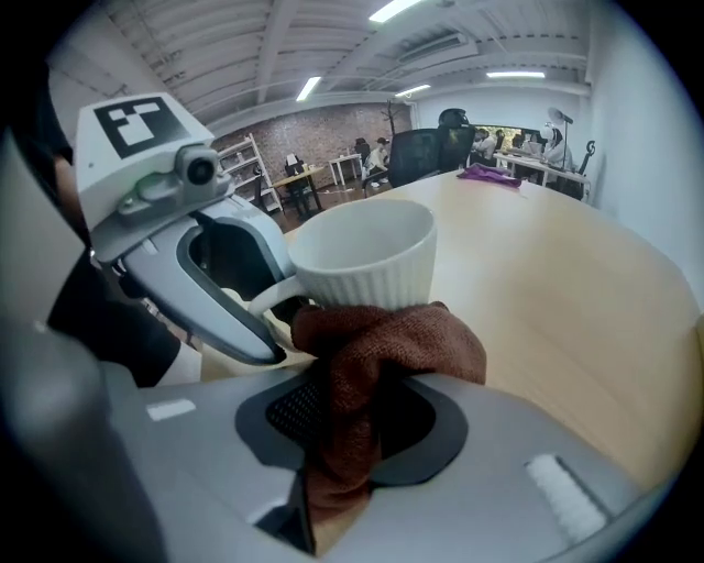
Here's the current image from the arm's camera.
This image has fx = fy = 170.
the spot at pixel (351,304) or the mug at (365,256) farther away:
The mug at (365,256).
the spot at pixel (375,378) depth (from camera):
8 centimeters.
3D distance between the spot at pixel (393,159) and the mug at (365,256):
158 centimeters.
distance from the spot at pixel (375,378) to the spot at pixel (429,331):
4 centimeters.
